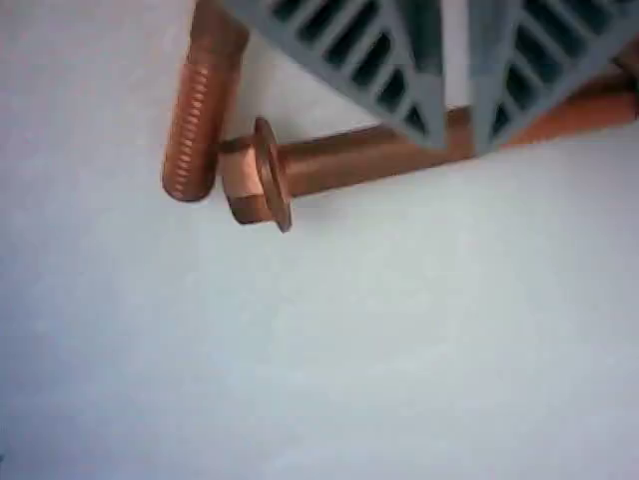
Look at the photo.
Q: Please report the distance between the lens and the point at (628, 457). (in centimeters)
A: About 15.7 cm.
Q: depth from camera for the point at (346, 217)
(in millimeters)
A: Maybe 171 mm.
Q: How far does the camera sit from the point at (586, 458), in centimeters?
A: Roughly 15.7 cm from the viewpoint.
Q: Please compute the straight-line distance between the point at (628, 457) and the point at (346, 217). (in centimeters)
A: approx 12.9 cm
